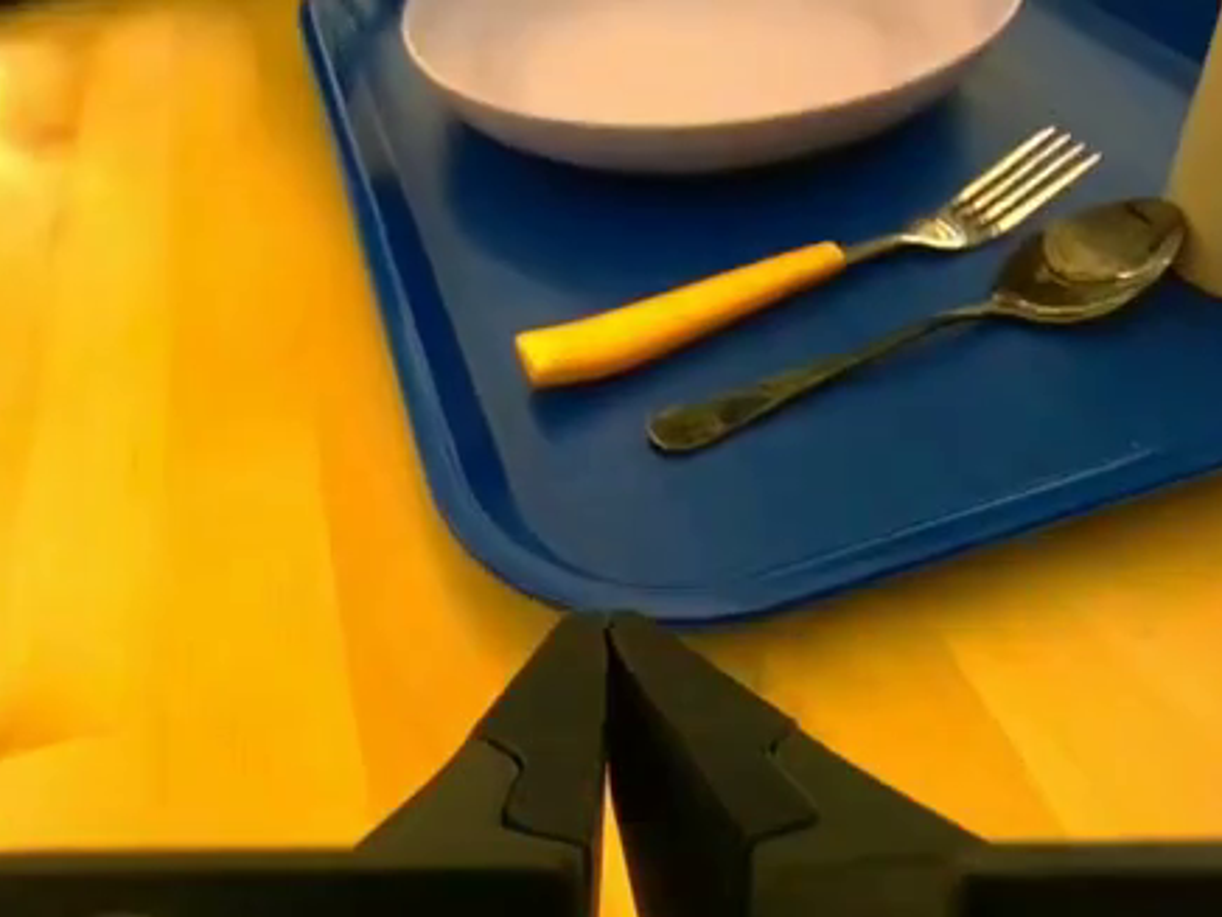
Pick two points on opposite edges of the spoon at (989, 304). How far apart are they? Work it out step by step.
Actual size: about 17.1 cm
Opposite edges: (650, 440), (1184, 227)
Size in the image = sqrt((1184 - 650)^2 + (440 - 227)^2) = 575 px
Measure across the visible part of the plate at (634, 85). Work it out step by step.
Actual size: about 17.8 cm
Opposite edges: (435, 86), (951, 86)
Size in the image = 951 - 435 = 516 px
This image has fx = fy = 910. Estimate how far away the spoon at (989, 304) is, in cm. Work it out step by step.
Distance = focal length * actual size / size in the image = 910 * 17.1 / 575 = 27.1 cm
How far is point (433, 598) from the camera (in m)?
0.242
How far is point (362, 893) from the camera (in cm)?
3.4
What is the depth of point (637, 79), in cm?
38.3
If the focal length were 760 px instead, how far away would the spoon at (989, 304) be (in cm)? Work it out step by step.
Distance = focal length * actual size / size in the image = 760 * 17.1 / 575 = 22.6 cm
